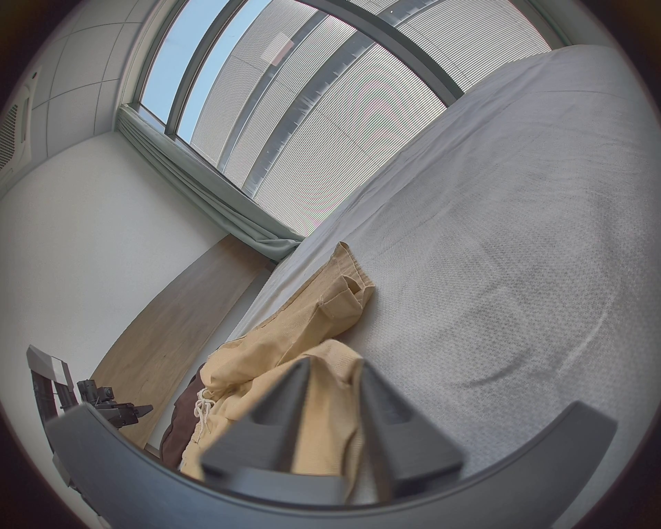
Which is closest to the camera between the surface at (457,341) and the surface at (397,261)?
the surface at (457,341)

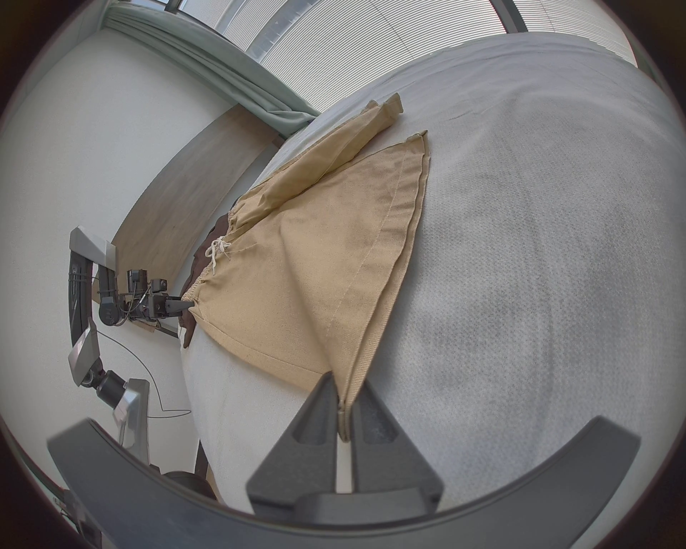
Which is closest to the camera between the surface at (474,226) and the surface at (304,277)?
the surface at (474,226)

